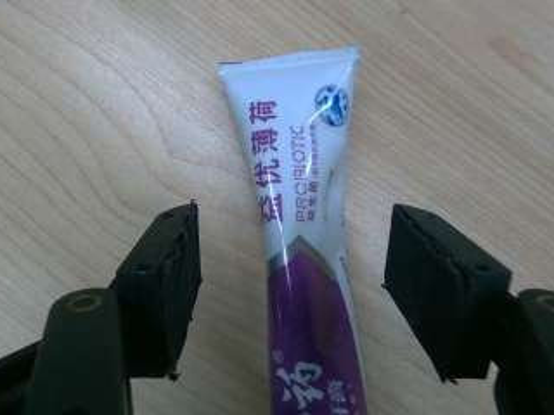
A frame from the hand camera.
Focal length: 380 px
Depth ordering question: the white-and-purple toothpaste tube @ column 303, row 251 in front of point column 38, row 116 relative to the camera?
A) No
B) Yes
B) Yes
Point column 296, row 320 and point column 444, row 255: which one is nearer to the camera?
A) point column 444, row 255
B) point column 296, row 320
A) point column 444, row 255
Any idea how far the white-and-purple toothpaste tube @ column 303, row 251 is from point column 255, row 178? Report lengths in centimeters.
2.5 centimetres
